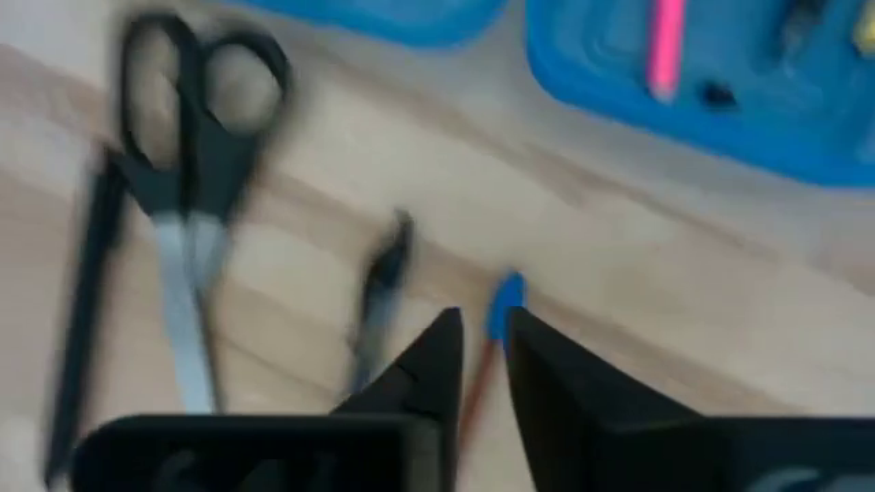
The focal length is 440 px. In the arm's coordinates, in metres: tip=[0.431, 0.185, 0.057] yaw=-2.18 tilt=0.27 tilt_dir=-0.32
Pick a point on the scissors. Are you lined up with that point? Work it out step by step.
Scissors: pixel (186, 193)
Spot straight below the gripper: (480, 286)
Gap right in the image ≈ -0.103 m
Gap up in the image ≈ 0.033 m
Image right, in the arm's axes = (cos(yaw), sin(yaw)) = (cos(-2.18), sin(-2.18)) = (-0.572, -0.820)
Image up, in the arm's axes = (-sin(yaw), cos(yaw)) = (0.820, -0.572)
Move = gap right × image right + gap up × image up = -0.103 × (-0.572, -0.820) + 0.033 × (0.820, -0.572) = (0.086, 0.066) m
Goal = tip + move = (0.431, 0.185) + (0.086, 0.066) = (0.517, 0.251) m
Distance to move = √(0.086² + 0.066²) = 0.108 m
Lined up (within 0.02 m)? 0.108 ≥ 0.02, so no
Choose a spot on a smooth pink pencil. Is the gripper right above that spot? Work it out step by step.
Smooth pink pencil: pixel (666, 36)
Spot straight below the gripper: (480, 286)
Gap right in the image ≈ 0.060 m
Gap up in the image ≈ 0.085 m
Image right, in the arm's axes = (cos(yaw), sin(yaw)) = (cos(-2.18), sin(-2.18)) = (-0.572, -0.820)
Image up, in the arm's axes = (-sin(yaw), cos(yaw)) = (0.820, -0.572)
Move = gap right × image right + gap up × image up = 0.060 × (-0.572, -0.820) + 0.085 × (0.820, -0.572) = (0.035, -0.098) m
Goal = tip + move = (0.431, 0.185) + (0.035, -0.098) = (0.466, 0.087) m
Distance to move = √(0.035² + (-0.098)²) = 0.104 m
Lined up (within 0.02 m)? 0.104 ≥ 0.02, so no
